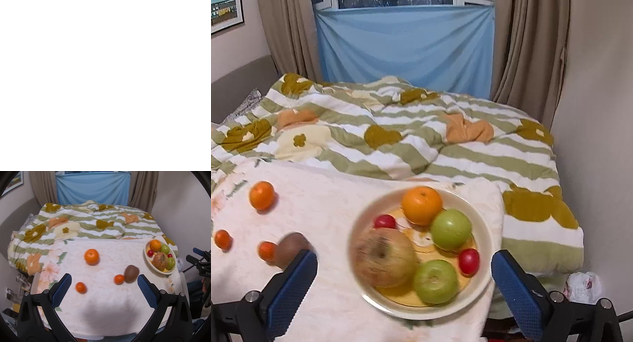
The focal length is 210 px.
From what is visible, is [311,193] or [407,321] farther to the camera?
[311,193]

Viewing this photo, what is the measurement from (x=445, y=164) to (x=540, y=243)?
16.65 inches

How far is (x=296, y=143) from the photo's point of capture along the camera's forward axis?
2.517 ft

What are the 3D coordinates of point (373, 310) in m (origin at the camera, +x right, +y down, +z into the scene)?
(-0.057, 0.172, 0.209)

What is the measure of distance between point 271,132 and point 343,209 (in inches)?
36.15

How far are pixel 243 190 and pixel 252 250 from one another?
0.187m

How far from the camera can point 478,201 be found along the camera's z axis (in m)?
0.341

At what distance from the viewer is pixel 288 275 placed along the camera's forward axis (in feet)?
0.224

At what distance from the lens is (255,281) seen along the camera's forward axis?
0.208 metres

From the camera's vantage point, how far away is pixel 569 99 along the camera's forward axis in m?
0.865

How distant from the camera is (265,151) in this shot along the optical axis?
0.770 m

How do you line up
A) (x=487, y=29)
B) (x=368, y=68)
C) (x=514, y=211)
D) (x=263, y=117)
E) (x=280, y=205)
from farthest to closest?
(x=368, y=68) > (x=487, y=29) > (x=263, y=117) > (x=514, y=211) > (x=280, y=205)

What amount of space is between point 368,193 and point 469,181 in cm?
34.2

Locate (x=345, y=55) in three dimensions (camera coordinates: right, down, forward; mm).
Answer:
(-571, -941, 1389)

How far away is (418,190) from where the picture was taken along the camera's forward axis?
291mm

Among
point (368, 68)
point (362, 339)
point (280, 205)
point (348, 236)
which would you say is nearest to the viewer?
point (362, 339)

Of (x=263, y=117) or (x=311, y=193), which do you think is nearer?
(x=311, y=193)

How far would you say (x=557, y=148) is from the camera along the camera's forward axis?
1.000 m

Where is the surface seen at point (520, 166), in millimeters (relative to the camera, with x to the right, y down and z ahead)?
(359, -21, 700)

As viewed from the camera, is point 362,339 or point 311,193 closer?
point 362,339

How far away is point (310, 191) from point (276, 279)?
33.1 cm

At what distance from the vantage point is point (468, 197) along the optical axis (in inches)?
13.88

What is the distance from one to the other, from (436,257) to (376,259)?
9.6 cm
